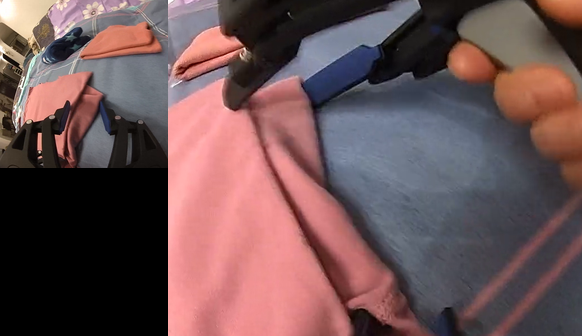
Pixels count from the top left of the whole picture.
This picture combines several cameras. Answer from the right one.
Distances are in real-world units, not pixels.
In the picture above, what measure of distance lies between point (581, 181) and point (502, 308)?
56 millimetres

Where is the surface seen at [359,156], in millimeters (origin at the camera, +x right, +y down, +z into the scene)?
(-7, -5, 165)

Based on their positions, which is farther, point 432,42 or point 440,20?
point 432,42

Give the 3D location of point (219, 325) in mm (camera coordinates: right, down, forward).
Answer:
(-59, 54, 108)

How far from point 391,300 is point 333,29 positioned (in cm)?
23.2

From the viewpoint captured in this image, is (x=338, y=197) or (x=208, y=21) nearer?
(x=338, y=197)

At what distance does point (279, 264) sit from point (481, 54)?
3.99 inches

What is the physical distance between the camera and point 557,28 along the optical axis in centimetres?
8.3

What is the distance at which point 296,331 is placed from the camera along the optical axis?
10.4 centimetres

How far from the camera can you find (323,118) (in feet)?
0.616

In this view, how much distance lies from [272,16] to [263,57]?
0.026m

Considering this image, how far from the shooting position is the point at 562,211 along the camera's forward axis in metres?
0.137

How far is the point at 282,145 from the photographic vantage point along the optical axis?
0.165 metres

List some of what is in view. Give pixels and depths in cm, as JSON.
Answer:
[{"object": "blue bedsheet", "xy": [578, 315], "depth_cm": 10.7}]

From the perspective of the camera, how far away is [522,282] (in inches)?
4.69

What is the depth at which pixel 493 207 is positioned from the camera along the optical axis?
0.463 ft

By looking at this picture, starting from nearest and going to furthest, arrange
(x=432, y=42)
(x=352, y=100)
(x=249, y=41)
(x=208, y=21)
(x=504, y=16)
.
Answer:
(x=504, y=16), (x=249, y=41), (x=432, y=42), (x=352, y=100), (x=208, y=21)

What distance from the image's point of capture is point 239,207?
14.3 cm
